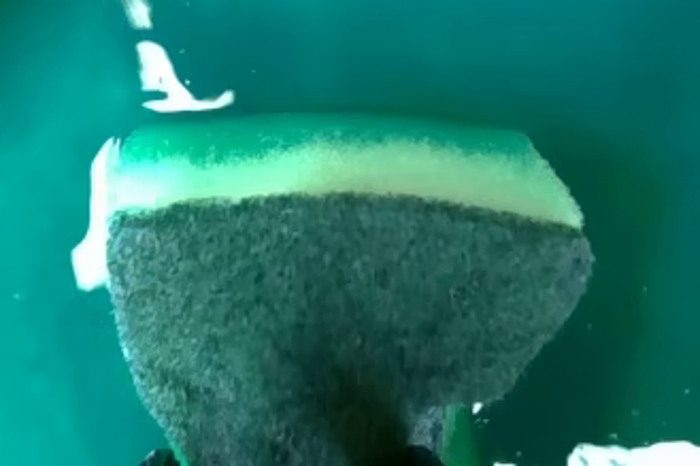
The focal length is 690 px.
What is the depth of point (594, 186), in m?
0.105
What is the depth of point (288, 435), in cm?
8.1
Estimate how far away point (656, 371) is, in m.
0.114
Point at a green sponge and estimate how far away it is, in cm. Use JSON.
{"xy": [350, 260], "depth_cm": 7.5}
